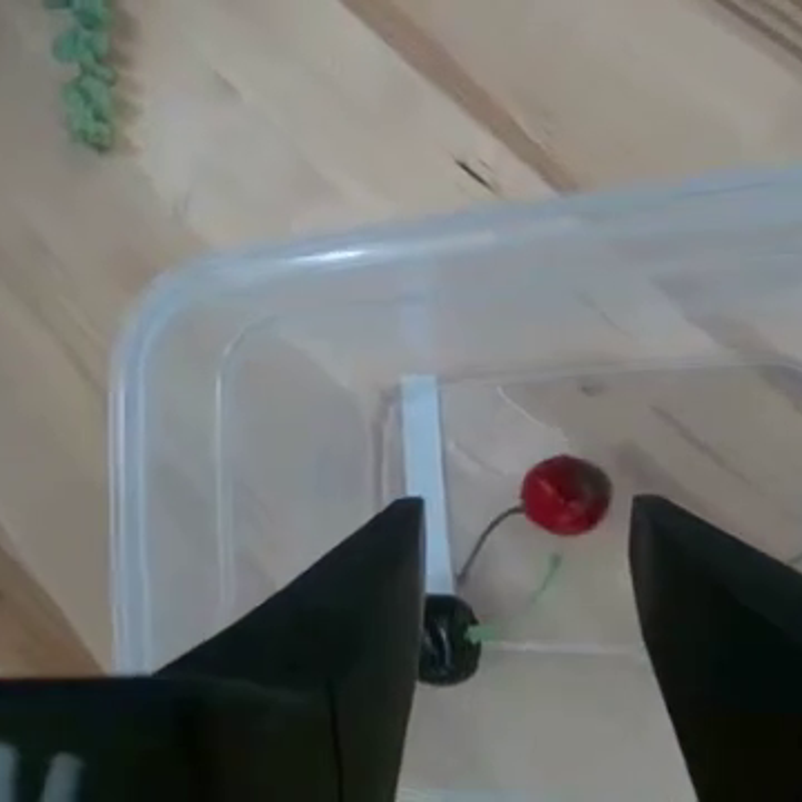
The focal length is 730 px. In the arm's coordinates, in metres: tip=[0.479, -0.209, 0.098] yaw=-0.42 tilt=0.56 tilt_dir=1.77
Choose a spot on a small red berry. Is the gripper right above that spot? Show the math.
Small red berry: at (564, 495)
Going straight down, the gripper lands at: (624, 500)
Error right in the image ≈ -0.014 m
Error up in the image ≈ 0.001 m
Image right, in the arm's axes = (cos(yaw), sin(yaw)) = (cos(-0.42), sin(-0.42)) = (0.913, -0.408)
Image up, in the arm's axes = (-sin(yaw), cos(yaw)) = (0.408, 0.913)
Move = error right * image right + error up * image up = -0.014 * (0.913, -0.408) + 0.001 * (0.408, 0.913) = (-0.012, 0.007) m
Goal = tip + move = (0.479, -0.209) + (-0.012, 0.007) = (0.467, -0.202) m
Length of the move = sqrt((-0.012)^2 + 0.007^2) = 0.014 m
Lined up (within 0.02 m)? 0.014 < 0.02, so yes
